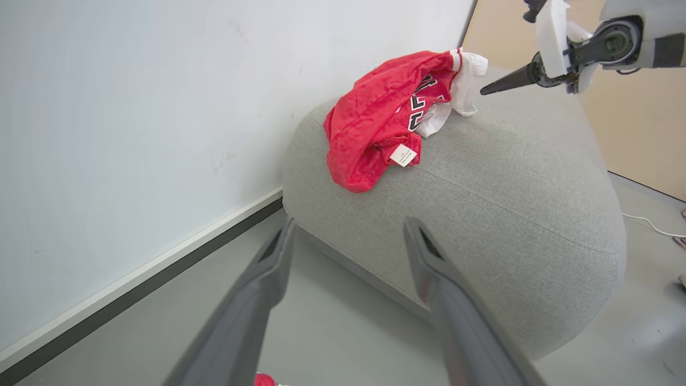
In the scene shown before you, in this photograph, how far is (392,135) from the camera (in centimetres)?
36.7

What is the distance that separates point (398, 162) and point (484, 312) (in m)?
0.313

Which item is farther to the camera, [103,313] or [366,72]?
[366,72]

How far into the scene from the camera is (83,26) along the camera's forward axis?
0.874ft

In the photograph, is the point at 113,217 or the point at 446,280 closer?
the point at 446,280

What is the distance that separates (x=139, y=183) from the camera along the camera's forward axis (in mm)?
399

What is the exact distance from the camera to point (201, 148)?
462mm

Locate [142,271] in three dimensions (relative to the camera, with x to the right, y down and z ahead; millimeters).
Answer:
(-360, 119, 461)

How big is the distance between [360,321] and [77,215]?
49.3 centimetres

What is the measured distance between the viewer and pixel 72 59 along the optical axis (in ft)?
0.892

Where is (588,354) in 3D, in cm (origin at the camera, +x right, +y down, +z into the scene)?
(53.1, 32.2, 52.9)

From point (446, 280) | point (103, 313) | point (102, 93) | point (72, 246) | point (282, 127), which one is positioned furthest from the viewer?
point (282, 127)

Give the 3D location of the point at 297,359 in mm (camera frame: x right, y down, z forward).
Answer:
(-79, 270, 452)

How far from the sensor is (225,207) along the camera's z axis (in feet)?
1.908

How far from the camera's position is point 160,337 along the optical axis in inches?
17.50

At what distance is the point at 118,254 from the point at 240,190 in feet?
0.822

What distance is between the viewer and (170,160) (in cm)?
42.5

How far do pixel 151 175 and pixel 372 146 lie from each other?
0.352m

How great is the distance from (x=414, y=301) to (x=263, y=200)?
42.9 centimetres

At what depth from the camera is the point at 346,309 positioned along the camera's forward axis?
0.538 m

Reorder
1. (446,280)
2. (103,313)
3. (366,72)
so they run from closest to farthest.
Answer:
(446,280) < (103,313) < (366,72)

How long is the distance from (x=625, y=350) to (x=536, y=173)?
0.554 meters

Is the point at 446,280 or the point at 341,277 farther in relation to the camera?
the point at 341,277
